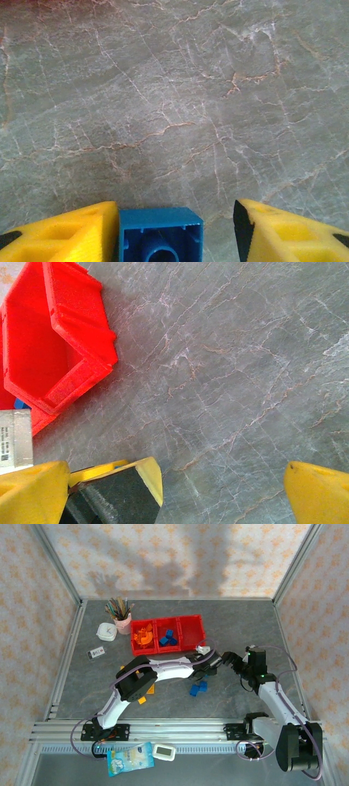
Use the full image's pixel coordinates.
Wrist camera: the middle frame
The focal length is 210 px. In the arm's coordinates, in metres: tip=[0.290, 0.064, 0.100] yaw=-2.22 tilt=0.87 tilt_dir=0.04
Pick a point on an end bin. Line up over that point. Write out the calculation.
End bin: pixel (33, 343)
Spot straight below the gripper: (245, 453)
Gap right in the image: about -0.270 m
Gap up in the image: about 0.137 m
Image right, in the arm's axes = (cos(yaw), sin(yaw)) = (cos(-2.22), sin(-2.22)) = (-0.605, -0.797)
Image up, in the arm's axes = (-sin(yaw), cos(yaw)) = (0.797, -0.605)
Move = gap right * image right + gap up * image up = -0.270 * (-0.605, -0.797) + 0.137 * (0.797, -0.605) = (0.273, 0.132) m
Goal = tip + move = (0.290, 0.064) + (0.273, 0.132) = (0.563, 0.196) m
Length of the move = sqrt(0.273^2 + 0.132^2) = 0.303 m
Lined up already (within 0.02 m)? 0.303 >= 0.02, so no
